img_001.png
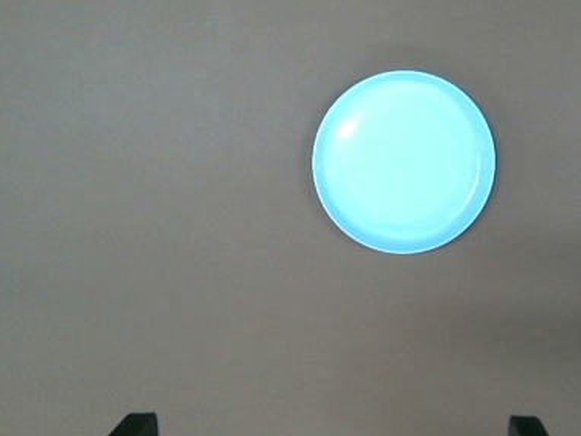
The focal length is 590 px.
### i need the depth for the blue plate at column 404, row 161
About 60.6 centimeters

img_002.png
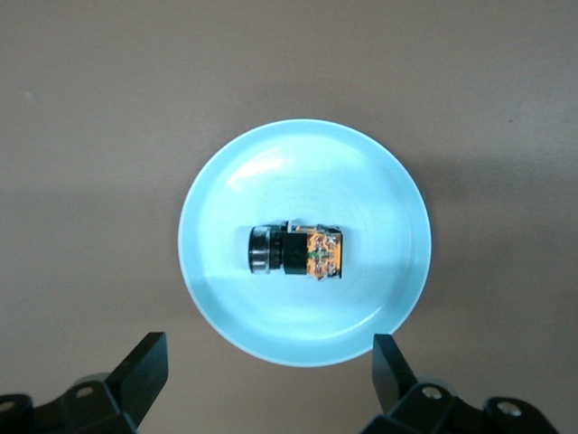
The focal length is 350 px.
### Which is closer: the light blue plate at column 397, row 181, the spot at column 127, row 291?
The light blue plate at column 397, row 181

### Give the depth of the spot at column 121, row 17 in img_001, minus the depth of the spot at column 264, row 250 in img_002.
40.5 centimeters

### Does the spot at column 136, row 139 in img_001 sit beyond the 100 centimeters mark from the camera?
No

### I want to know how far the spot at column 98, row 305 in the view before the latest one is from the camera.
About 68.8 centimeters

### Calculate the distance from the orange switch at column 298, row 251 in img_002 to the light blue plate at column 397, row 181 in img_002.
About 8.7 centimeters

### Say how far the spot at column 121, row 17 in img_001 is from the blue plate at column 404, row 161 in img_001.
About 33.4 centimeters

